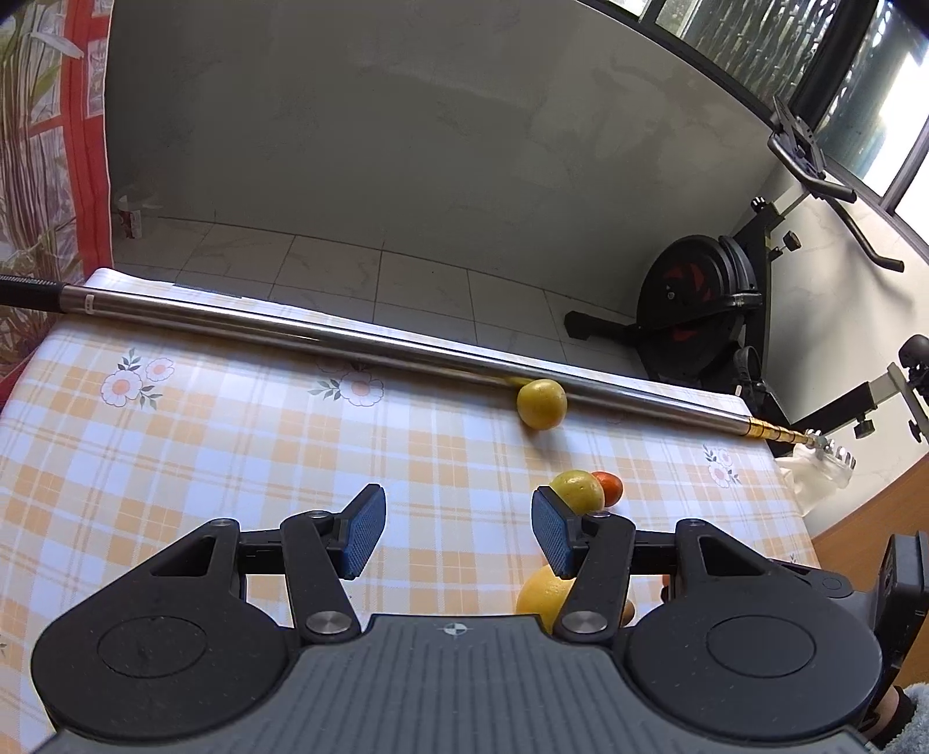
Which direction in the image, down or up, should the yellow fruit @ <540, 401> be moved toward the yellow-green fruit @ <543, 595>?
Down
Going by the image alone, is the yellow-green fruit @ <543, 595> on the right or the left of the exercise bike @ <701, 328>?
Left
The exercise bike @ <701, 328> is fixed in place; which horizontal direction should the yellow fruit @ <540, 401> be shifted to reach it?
Right
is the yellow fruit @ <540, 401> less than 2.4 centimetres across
No
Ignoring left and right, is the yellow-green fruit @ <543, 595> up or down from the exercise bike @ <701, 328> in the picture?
Down
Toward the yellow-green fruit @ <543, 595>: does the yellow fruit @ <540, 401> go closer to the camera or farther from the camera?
Closer
